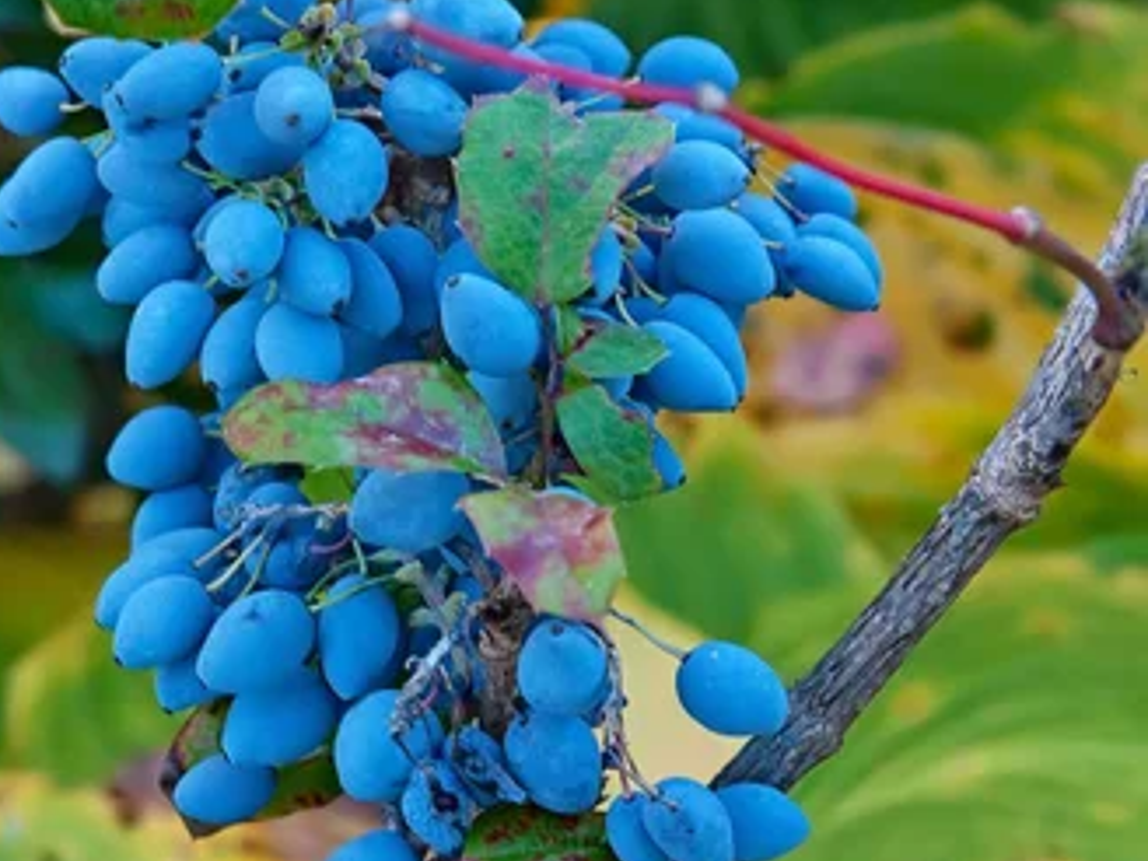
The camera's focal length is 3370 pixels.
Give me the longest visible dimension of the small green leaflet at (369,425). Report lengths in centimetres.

2.2 cm.

